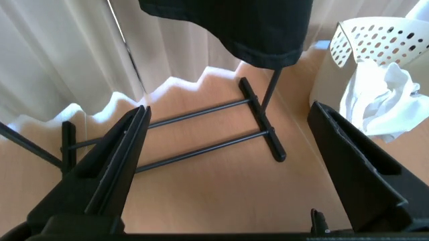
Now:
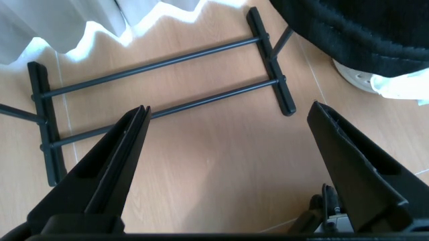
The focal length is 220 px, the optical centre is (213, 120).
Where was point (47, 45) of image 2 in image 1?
[79, 109]
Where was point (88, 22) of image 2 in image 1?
[114, 92]
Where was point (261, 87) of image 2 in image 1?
[254, 137]
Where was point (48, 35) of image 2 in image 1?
[84, 100]
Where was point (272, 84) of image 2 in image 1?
[263, 135]
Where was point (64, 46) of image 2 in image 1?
[93, 109]
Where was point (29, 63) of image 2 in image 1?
[63, 122]
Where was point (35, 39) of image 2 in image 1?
[71, 105]
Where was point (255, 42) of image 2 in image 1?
[246, 102]
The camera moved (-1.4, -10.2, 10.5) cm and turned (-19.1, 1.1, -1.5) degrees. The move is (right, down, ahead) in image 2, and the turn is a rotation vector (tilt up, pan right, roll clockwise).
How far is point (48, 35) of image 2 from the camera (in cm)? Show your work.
Match in image 1: (84, 100)
Lens distortion: small
Corrected for the turn = (84, 100) rotated by (19.1, -1.1, 1.5) degrees = (67, 16)
Disparity in x = 67 - 48 = 19 px
Pixels from centre = 67 - 213 = -146 px
Depth = (focal length × move right - pixels from centre × move ahead) / disparity = (220 × (-1.4) - (-146) × 10.5) / 19 = (-308 - (-1533)) / 19 = 1225 / 19 = 64.5 cm
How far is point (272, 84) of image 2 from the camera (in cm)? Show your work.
Match in image 1: (263, 135)
Lens distortion: small
Corrected for the turn = (263, 135) rotated by (19.1, -1.1, 1.5) degrees = (261, 62)
Disparity in y = 62 - 84 = -22 px
Pixels from centre = 62 - 120 = -58 px
Depth = (focal length × move down - pixels from centre × move ahead) / disparity = (220 × (-10.2) - (-58) × 10.5) / (-22) = (-2244 - (-609)) / (-22) = -1635 / (-22) = 74.3 cm
